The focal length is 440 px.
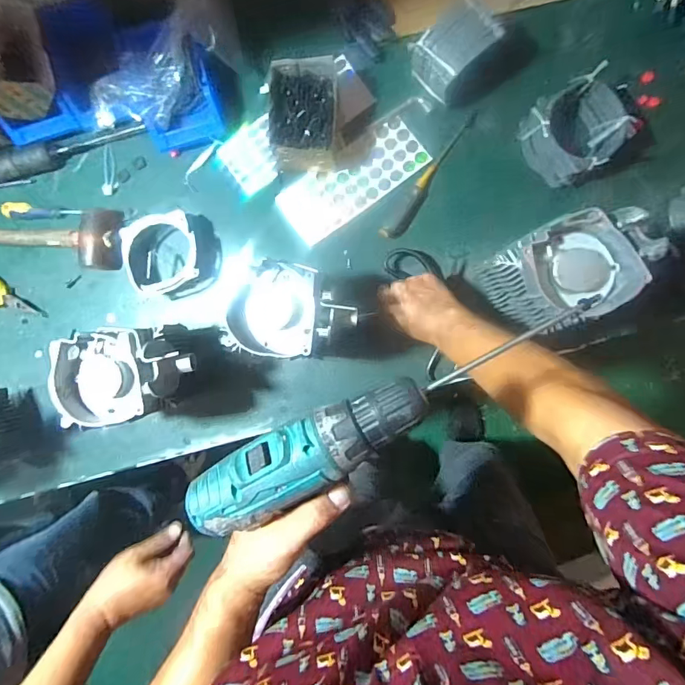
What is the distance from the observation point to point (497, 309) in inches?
26.70

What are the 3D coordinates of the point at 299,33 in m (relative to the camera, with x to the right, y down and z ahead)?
(-0.072, -0.514, 0.688)

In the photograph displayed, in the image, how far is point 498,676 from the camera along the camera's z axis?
0.231 m

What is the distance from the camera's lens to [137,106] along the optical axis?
65.4 cm

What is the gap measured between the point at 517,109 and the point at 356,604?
0.740 m

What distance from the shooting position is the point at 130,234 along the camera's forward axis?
67.9 cm

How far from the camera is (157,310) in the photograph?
0.716 m

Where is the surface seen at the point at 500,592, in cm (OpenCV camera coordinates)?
(9.6, 15.2, 28.4)

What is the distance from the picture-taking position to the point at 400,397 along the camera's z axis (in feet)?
0.985

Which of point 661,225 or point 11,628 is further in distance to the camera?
point 661,225

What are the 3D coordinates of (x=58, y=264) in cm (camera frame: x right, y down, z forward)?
(-50.0, -14.0, 73.9)

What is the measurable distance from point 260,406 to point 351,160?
439 millimetres

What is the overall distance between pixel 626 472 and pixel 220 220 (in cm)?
65.5

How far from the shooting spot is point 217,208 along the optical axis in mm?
731

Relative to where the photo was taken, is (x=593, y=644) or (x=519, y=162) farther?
(x=519, y=162)

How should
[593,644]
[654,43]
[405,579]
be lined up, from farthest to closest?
[654,43] → [405,579] → [593,644]

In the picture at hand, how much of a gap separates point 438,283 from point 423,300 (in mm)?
33

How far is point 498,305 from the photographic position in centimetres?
67.4

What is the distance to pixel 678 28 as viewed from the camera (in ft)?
2.162

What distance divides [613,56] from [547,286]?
0.464 m

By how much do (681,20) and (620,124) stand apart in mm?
215

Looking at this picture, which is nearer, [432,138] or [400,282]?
[400,282]

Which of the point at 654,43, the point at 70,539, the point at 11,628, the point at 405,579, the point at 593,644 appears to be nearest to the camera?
the point at 593,644
